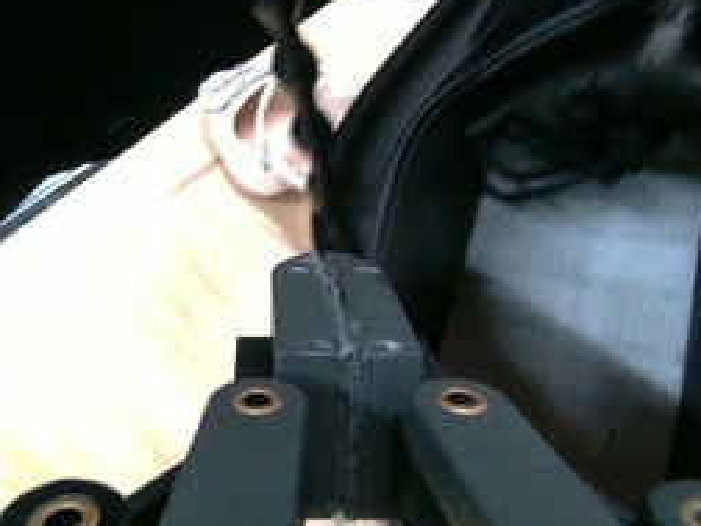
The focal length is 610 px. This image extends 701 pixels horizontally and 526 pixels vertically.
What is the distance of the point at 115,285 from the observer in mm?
383

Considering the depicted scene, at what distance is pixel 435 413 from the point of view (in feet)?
0.246

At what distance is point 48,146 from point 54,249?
734 millimetres

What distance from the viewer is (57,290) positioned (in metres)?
0.389

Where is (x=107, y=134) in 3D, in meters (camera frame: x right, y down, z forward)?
(-0.466, -0.246, 1.111)

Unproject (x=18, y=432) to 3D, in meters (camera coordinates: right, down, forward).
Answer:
(-0.193, 0.099, 0.329)

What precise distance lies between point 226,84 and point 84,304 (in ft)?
0.607

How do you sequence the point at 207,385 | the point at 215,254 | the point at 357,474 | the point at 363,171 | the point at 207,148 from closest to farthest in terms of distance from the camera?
the point at 357,474 < the point at 363,171 < the point at 207,385 < the point at 215,254 < the point at 207,148

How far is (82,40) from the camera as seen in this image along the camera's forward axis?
98.7cm

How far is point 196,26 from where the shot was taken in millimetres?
1126

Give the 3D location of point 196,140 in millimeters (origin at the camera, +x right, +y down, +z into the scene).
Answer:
(-120, -95, 457)

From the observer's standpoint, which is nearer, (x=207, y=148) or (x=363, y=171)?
(x=363, y=171)

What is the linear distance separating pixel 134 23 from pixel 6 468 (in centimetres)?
92.5

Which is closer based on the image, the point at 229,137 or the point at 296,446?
the point at 296,446

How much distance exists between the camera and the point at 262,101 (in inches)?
14.80

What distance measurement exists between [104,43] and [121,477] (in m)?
0.922

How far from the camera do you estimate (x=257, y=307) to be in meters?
0.357

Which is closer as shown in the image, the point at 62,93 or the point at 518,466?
the point at 518,466

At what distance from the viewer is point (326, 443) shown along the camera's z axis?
0.086 metres

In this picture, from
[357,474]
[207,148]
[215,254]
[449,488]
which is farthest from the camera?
[207,148]

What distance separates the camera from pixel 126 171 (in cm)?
44.9

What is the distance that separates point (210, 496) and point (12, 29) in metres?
1.060

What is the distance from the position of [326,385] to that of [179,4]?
3.784 feet
